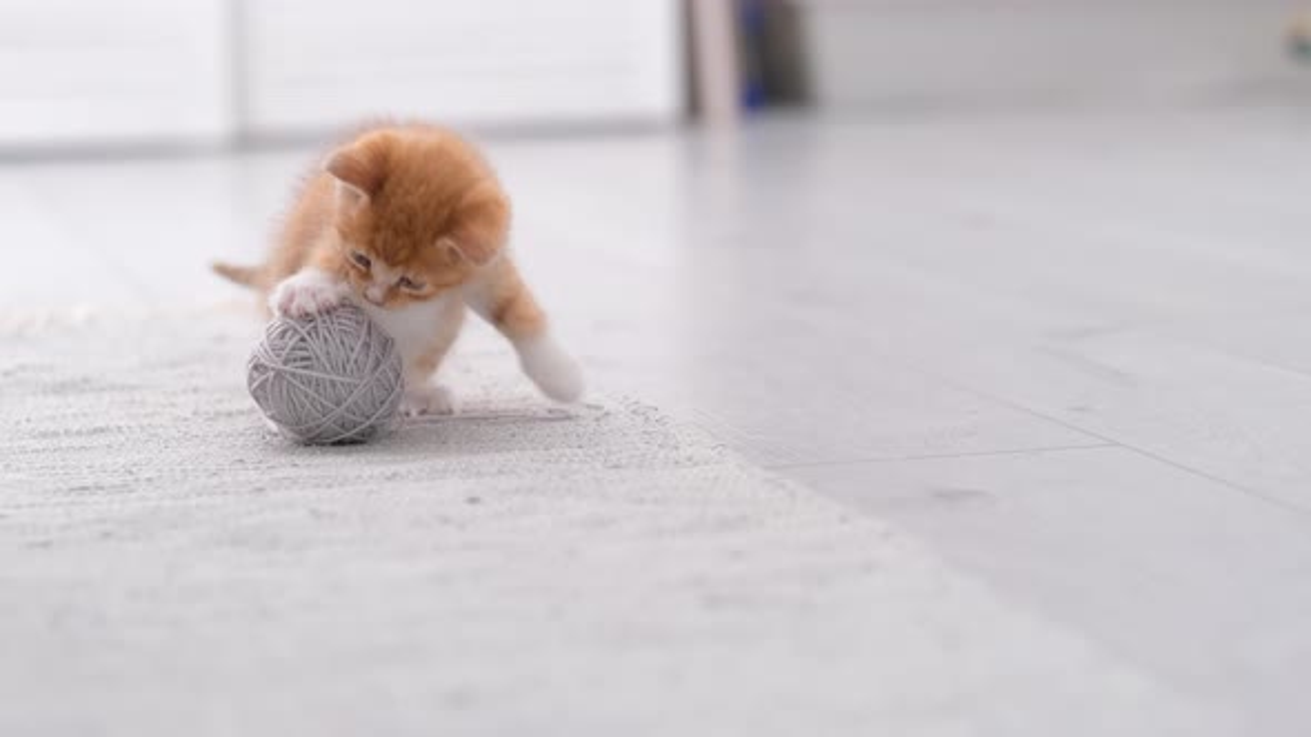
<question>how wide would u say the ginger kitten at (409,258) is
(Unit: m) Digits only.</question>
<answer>0.09</answer>
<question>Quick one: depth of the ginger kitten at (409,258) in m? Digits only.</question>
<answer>1.28</answer>
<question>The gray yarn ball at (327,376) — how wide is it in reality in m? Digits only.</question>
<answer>0.07</answer>
